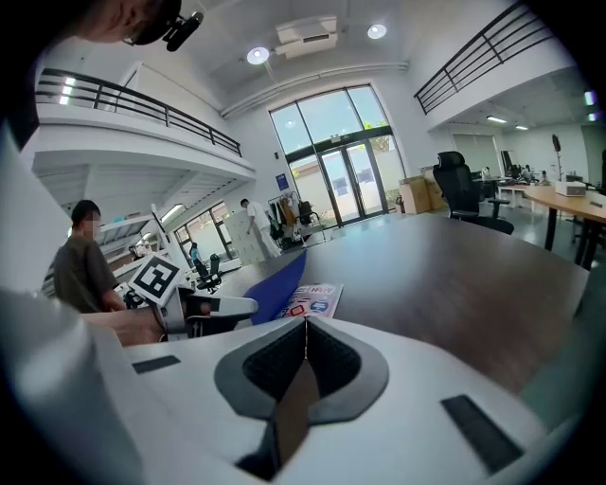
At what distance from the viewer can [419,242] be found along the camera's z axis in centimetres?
44.3

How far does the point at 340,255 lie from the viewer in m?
0.592

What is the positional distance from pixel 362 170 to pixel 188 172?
4663 millimetres

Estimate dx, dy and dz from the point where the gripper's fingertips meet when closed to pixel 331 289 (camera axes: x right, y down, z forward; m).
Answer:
(0.078, 0.066, 0.274)

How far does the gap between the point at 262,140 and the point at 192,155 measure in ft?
8.940

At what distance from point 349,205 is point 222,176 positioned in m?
3.942

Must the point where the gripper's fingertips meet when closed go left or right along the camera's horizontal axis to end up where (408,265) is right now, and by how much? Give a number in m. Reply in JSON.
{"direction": "right", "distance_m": 0.300}

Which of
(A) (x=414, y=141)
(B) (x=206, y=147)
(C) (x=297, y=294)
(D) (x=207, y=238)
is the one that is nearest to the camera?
(C) (x=297, y=294)

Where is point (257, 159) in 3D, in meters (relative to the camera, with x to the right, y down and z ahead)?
(-1.524, -2.695, 3.932)

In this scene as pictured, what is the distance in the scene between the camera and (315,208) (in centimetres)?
452.8

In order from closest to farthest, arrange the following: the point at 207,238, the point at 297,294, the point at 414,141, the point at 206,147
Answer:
the point at 297,294, the point at 206,147, the point at 414,141, the point at 207,238

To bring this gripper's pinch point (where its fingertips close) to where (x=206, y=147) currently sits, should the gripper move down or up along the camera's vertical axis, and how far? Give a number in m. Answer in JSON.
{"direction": "up", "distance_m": 1.891}

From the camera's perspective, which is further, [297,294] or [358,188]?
[358,188]

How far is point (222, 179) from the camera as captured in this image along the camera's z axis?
362.7 centimetres

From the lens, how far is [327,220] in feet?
15.138

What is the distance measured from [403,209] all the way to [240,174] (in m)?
4.684

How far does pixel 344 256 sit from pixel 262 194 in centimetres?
429.6

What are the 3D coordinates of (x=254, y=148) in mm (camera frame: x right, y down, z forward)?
(-1623, -3069, 3831)

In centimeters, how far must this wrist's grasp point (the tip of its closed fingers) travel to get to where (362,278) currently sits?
33.4

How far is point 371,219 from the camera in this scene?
4277mm

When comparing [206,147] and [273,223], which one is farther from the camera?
[273,223]

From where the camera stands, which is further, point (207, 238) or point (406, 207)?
point (207, 238)

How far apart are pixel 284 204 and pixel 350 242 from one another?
3.451 m

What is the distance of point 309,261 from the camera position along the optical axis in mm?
641

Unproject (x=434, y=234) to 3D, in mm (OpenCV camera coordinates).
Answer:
(493, -45, 442)

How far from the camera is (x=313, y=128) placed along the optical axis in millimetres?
3773

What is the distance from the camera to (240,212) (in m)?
4.011
